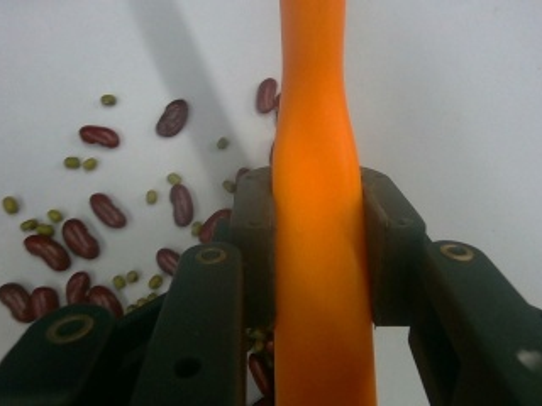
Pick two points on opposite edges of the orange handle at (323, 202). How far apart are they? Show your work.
Actual span ~ 1.8 cm
Endpoints: (275, 203), (361, 202)
Apparent span = sqrt((361 - 275)**2 + (203 - 202)**2) = 86 px
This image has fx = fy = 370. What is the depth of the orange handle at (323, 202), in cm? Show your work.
Depth = focal length * actual span / apparent span = 370 * 1.8 / 86 = 7.7 cm
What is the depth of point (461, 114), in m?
0.18
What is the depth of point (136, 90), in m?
0.15
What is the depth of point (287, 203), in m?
0.08
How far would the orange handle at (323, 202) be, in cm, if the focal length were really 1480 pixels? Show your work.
Depth = focal length * actual span / apparent span = 1480 * 1.8 / 86 = 31.0 cm
